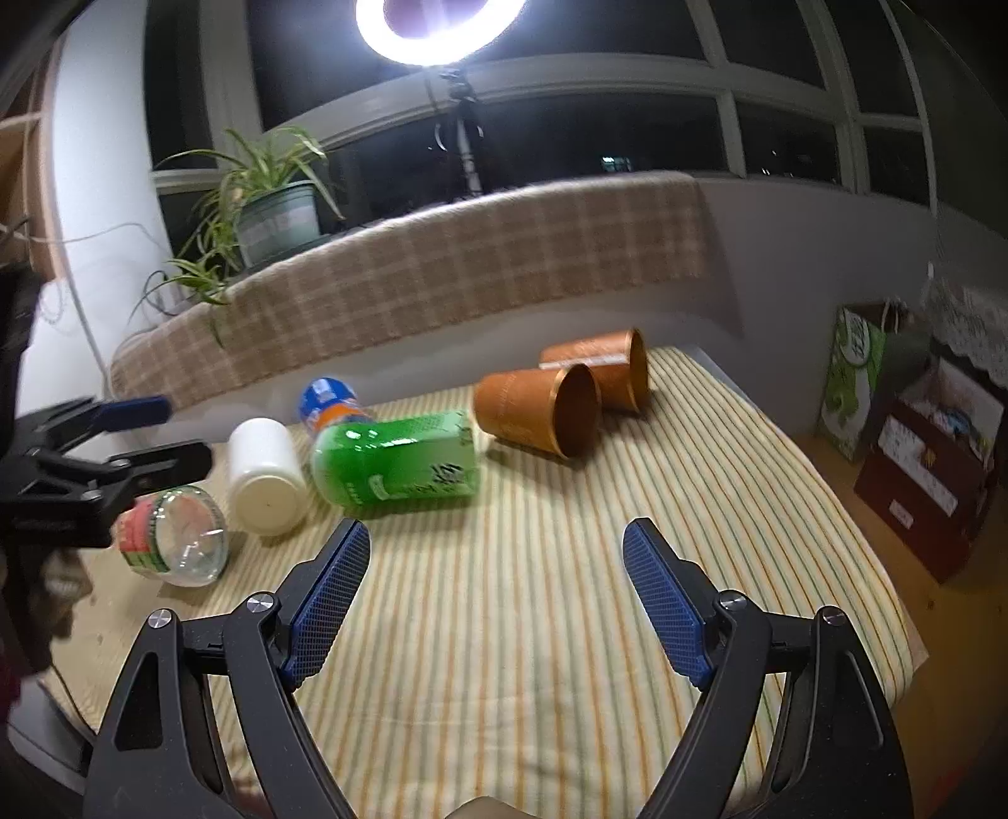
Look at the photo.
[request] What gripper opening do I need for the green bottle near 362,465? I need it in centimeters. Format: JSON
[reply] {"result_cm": 5.5}
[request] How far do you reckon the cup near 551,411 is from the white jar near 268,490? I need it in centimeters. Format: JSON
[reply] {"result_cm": 21.6}
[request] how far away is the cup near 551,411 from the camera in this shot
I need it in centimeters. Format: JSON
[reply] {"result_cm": 25.3}
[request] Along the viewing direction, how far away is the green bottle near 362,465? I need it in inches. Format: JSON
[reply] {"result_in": 10.1}
